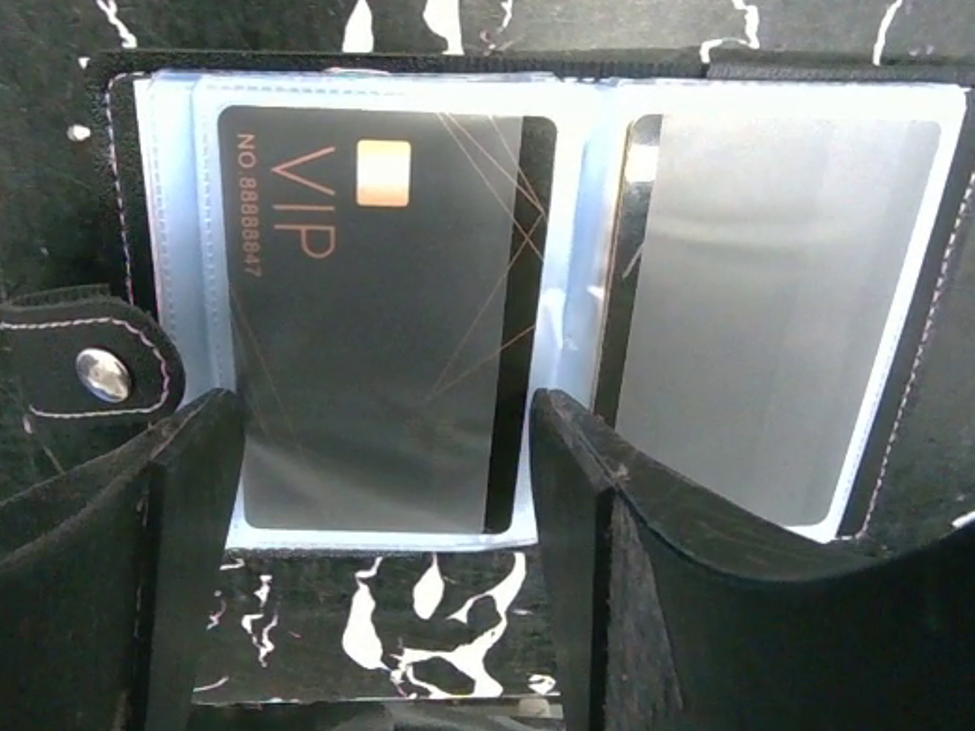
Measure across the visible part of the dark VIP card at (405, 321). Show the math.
Real size ≈ 5.5 cm
Opposite edges: (233, 316), (533, 325)
Size in pixels = √((533 - 233)² + (325 - 316)²) = 300 px
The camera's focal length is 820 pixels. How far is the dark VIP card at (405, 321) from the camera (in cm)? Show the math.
Distance = focal length · real size / size in pixels = 820 · 5.5 / 300 = 15.0 cm
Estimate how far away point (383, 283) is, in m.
0.15
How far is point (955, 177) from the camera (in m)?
0.15
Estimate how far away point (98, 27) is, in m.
0.13
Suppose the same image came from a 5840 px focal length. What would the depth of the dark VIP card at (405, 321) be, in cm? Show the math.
Distance = focal length · real size / size in pixels = 5840 · 5.5 / 300 = 107.1 cm
